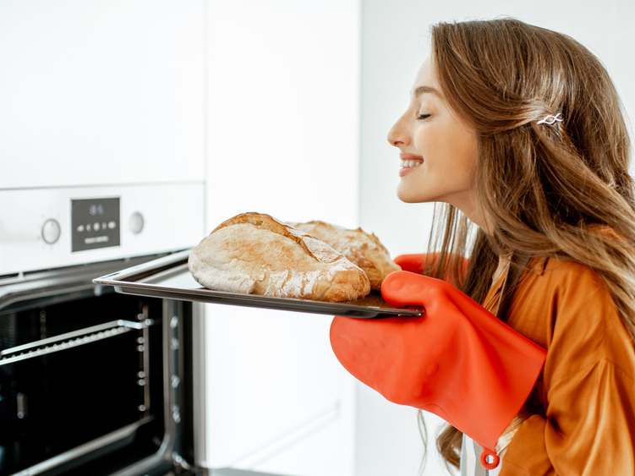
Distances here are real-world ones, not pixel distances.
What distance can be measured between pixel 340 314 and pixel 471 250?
440mm

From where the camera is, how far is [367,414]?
2.22 meters

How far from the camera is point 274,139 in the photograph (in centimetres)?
158

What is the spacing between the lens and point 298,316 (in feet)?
5.52

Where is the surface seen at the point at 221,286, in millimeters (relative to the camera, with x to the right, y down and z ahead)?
(-122, 62, 818)

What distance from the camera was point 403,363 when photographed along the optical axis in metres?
0.75

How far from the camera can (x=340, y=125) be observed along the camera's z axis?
1.91 meters

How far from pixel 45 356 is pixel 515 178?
3.03 feet

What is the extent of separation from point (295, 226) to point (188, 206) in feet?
1.24

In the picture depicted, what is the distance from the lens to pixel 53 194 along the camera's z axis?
107cm

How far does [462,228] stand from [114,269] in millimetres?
636

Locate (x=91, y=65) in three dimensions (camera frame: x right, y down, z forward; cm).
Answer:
(-39, -30, 110)

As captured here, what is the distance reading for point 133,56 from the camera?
1180 mm

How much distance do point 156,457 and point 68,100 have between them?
0.73m

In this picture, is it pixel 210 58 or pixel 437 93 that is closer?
pixel 437 93

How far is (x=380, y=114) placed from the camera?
209 centimetres

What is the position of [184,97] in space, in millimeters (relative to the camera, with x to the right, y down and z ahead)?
(-268, -283, 1292)

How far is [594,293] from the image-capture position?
0.73 m

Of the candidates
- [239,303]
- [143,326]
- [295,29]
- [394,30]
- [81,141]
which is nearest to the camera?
[239,303]

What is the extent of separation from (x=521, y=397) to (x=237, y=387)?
865 mm

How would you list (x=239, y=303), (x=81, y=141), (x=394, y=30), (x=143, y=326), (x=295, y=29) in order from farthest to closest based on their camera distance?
(x=394, y=30) → (x=295, y=29) → (x=143, y=326) → (x=81, y=141) → (x=239, y=303)

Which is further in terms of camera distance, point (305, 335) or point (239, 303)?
point (305, 335)

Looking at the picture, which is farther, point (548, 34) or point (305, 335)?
point (305, 335)
